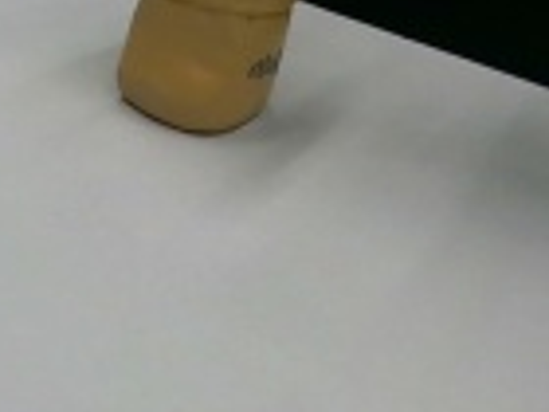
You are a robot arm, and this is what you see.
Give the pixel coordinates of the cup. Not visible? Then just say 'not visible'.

[209, 29]

